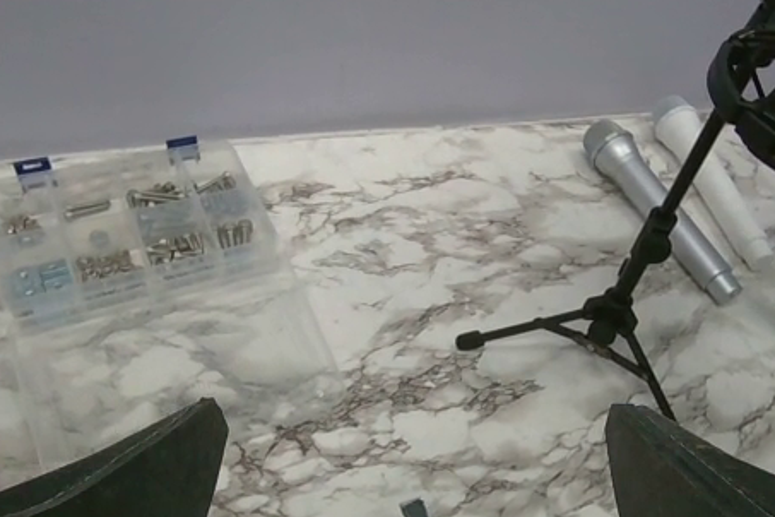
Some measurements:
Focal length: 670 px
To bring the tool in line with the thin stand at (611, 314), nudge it right.
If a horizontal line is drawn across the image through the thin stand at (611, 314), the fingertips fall below it.
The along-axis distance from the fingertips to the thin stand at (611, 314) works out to 0.259 metres.
